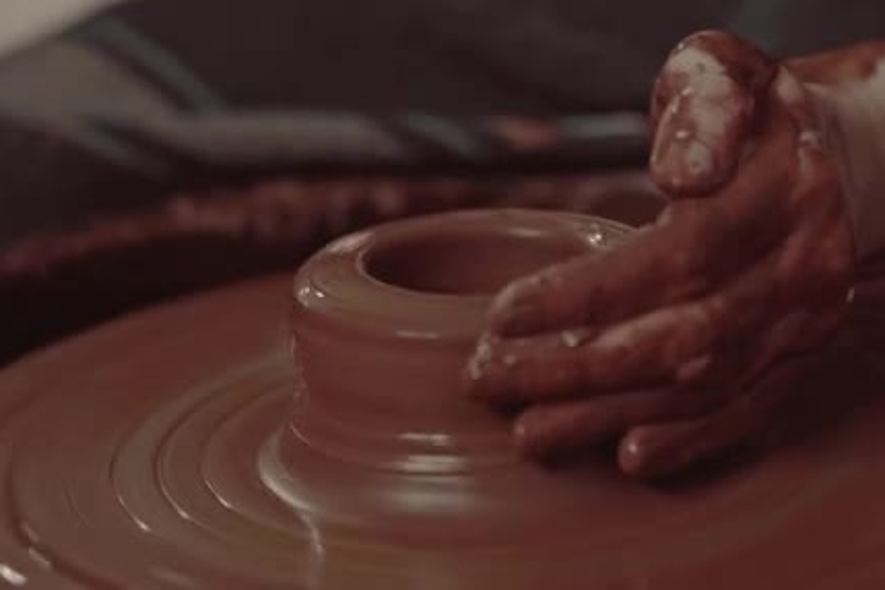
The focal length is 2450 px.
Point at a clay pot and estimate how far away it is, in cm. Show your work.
Position in the image: (411, 380)
Edge pixels: (374, 537), (456, 215)
Size in the image = sqrt((456 - 374)^2 + (537 - 215)^2) = 332 px
Actual size: about 9.5 cm
Depth = focal length * actual size / size in the image = 2450 * 9.5 / 332 = 70.1 cm
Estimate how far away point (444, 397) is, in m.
0.691
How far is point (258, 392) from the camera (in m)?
0.785
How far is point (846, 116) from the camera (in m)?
0.743
